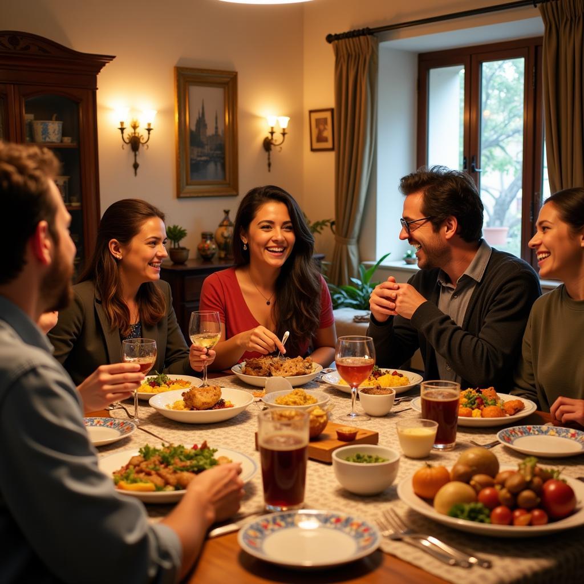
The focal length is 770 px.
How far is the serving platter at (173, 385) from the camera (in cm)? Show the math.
Edges: (138, 397), (200, 378)
Real size ≈ 20.2 cm
Size in pixels = √((200 - 138)² + (397 - 378)²) = 65 px
Depth = focal length × real size / size in pixels = 770 × 20.2 / 65 = 239.3 cm
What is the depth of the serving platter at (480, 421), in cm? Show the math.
Edges: (413, 410), (536, 404)
Real size ≈ 31.0 cm
Size in pixels = √((536 - 413)² + (410 - 404)²) = 123 px
Depth = focal length × real size / size in pixels = 770 × 31.0 / 123 = 194.1 cm
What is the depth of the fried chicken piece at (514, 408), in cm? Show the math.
Edges: (502, 407), (524, 407)
Real size ≈ 5.7 cm
Size in pixels = 524 - 502 = 22 px
Depth = focal length × real size / size in pixels = 770 × 5.7 / 22 = 199.5 cm
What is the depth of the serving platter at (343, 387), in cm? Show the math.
Edges: (322, 380), (421, 381)
Real size ≈ 30.4 cm
Size in pixels = √((421 - 322)² + (381 - 380)²) = 99 px
Depth = focal length × real size / size in pixels = 770 × 30.4 / 99 = 236.4 cm
